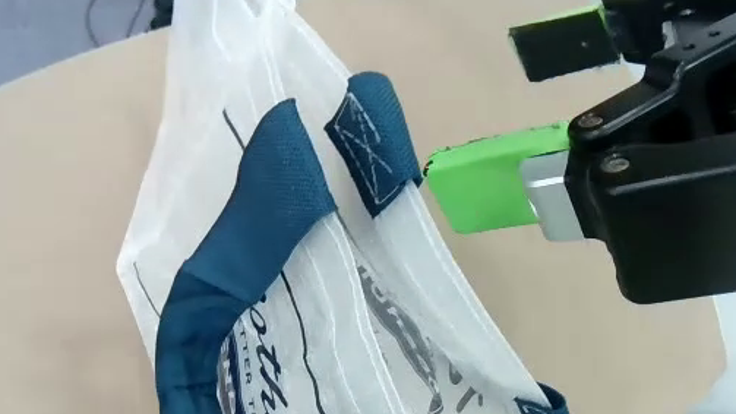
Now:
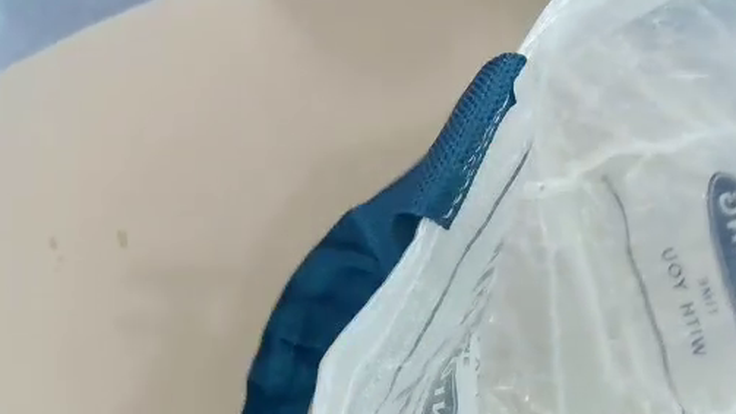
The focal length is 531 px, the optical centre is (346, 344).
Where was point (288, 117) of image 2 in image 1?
[90, 220]
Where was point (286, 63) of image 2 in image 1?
[87, 167]
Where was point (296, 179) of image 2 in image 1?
[98, 279]
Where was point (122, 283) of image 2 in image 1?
out of view
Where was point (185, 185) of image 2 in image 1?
out of view
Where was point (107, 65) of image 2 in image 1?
out of view
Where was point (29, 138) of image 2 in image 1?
out of view
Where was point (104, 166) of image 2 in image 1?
out of view
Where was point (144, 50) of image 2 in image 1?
out of view
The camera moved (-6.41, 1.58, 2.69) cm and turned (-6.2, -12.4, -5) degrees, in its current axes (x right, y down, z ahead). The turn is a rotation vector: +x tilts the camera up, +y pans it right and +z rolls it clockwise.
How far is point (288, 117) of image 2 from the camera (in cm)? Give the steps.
Match in image 1: (90, 220)
Lens distortion: too large to triangulate
Depth ≈ 37.2 cm
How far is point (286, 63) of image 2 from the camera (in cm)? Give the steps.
Match in image 1: (87, 167)
Lens distortion: too large to triangulate
Depth ≈ 36.6 cm
